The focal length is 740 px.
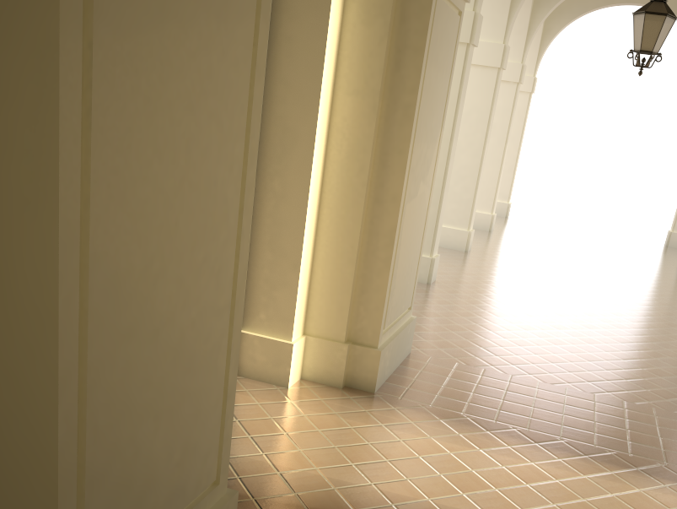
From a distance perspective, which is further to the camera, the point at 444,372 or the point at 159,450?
the point at 444,372

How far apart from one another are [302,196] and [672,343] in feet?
21.5

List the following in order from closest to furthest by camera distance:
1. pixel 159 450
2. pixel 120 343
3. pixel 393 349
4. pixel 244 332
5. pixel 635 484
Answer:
pixel 120 343 < pixel 159 450 < pixel 635 484 < pixel 244 332 < pixel 393 349

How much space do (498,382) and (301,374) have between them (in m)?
2.15

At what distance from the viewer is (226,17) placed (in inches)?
122

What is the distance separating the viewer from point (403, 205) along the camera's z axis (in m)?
6.73

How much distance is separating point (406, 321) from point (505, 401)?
142 centimetres

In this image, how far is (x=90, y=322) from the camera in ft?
8.27

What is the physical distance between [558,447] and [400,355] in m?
2.07

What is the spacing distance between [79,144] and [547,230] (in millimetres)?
19774

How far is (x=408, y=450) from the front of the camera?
225 inches

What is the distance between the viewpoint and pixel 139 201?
2.70 meters

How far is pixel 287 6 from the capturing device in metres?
6.25

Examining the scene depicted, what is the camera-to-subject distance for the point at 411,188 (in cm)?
685

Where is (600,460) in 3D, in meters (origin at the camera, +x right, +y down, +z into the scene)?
(2.22, 1.72, 5.99)

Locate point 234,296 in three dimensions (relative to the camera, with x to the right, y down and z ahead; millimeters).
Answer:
(-503, 207, 3613)

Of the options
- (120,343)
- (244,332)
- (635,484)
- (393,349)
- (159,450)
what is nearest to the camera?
(120,343)

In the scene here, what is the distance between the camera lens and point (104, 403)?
8.76 ft

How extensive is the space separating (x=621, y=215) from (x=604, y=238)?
8.70 m

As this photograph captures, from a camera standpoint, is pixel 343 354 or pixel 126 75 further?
pixel 343 354

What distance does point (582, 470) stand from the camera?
18.9ft

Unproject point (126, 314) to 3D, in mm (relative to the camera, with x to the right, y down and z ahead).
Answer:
(-776, 220, 2719)
